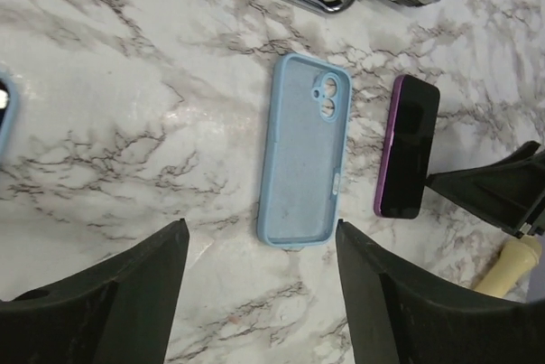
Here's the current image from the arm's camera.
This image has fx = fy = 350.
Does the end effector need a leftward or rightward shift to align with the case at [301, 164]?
right
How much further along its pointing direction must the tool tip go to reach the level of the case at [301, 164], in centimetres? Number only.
12.0
